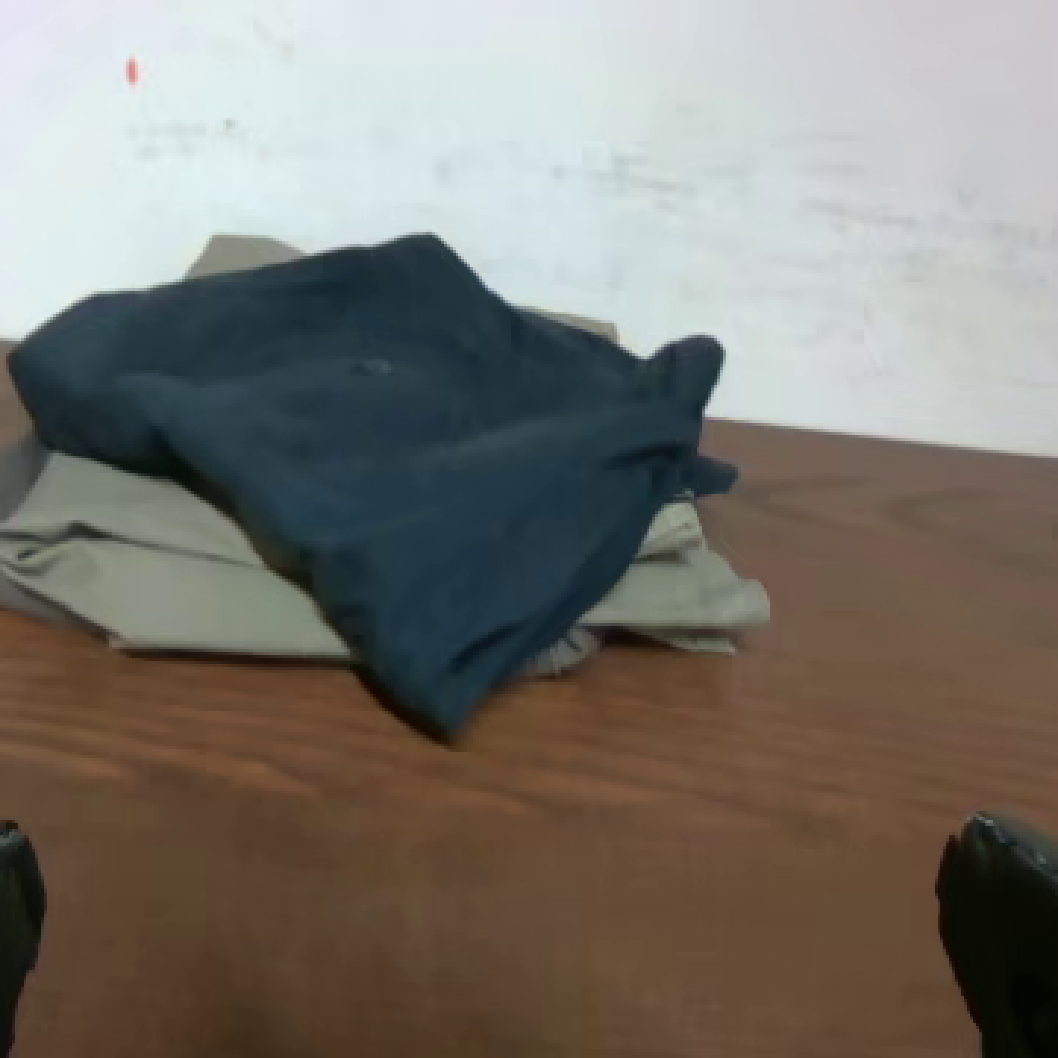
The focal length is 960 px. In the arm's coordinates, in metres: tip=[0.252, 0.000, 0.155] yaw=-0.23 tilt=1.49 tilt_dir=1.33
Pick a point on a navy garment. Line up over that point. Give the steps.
Navy garment: pixel (433, 439)
Where the gripper would land: below the picture
Error right in the picture ~ -0.012 m
Error up in the picture ~ 0.287 m
Picture right, in the arm's axes = (cos(yaw), sin(yaw)) = (cos(-0.23), sin(-0.23)) = (0.974, -0.228)
Picture up, in the arm's axes = (-sin(yaw), cos(yaw)) = (0.228, 0.974)
Move = error right * picture right + error up * picture up = -0.012 * (0.974, -0.228) + 0.287 * (0.228, 0.974) = (0.054, 0.282) m
Target = tip + move = (0.252, 0.000) + (0.054, 0.282) = (0.306, 0.282) m
Length of the move = sqrt(0.054**2 + 0.282**2) = 0.287 m
Lined up before the move (within 0.02 m)? 0.287 >= 0.02, so no
